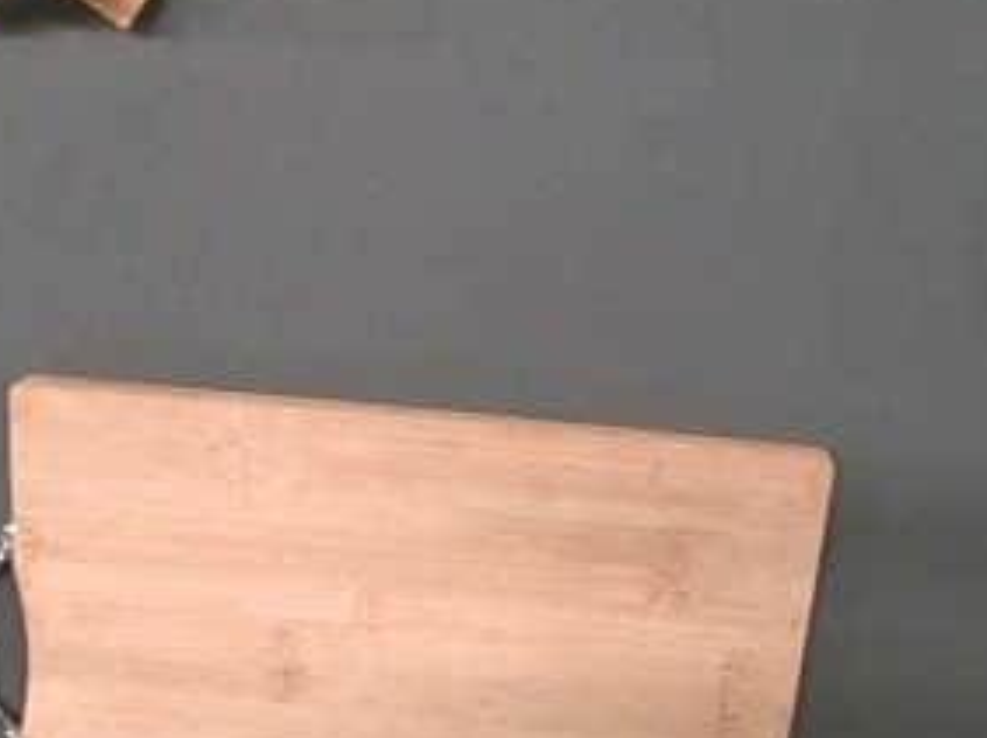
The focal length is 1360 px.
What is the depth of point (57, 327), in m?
0.55
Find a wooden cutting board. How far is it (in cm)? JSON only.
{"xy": [386, 673], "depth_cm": 57.2}
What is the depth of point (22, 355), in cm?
55.2
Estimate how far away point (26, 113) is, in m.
0.52
